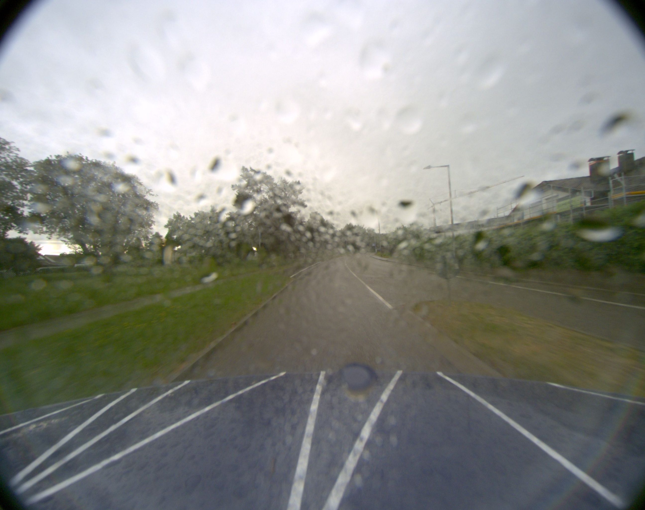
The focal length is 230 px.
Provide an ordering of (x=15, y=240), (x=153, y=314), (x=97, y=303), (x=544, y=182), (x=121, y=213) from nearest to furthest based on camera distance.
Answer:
(x=153, y=314) < (x=97, y=303) < (x=544, y=182) < (x=121, y=213) < (x=15, y=240)

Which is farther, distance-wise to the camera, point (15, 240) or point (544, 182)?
point (15, 240)

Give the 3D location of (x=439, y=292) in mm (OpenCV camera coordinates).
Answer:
(4590, 1389, 8984)

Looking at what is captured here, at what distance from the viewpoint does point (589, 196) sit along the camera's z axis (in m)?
16.1

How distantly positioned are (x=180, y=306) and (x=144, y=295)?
16.2 feet

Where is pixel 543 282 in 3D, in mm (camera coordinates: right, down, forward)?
(9456, 1072, 9744)

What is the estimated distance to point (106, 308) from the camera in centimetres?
767

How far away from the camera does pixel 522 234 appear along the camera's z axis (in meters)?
12.5

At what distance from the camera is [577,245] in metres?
9.65

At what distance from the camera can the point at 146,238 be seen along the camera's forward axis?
2576 cm

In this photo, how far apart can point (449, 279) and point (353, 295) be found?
13.7 feet

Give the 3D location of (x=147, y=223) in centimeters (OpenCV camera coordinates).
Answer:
(-1844, -357, 2365)

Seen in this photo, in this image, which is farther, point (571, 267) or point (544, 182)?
point (544, 182)

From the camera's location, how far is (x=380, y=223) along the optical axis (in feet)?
157

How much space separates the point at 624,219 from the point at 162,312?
610 inches

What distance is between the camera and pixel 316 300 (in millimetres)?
8196

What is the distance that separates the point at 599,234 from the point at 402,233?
96.0 ft

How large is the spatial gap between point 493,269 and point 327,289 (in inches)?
439

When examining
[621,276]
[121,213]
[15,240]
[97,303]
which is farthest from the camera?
[15,240]

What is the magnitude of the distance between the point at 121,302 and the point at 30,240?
123 ft

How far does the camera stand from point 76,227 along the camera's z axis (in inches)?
736

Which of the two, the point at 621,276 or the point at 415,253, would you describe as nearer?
the point at 621,276

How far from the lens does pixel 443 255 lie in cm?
2135
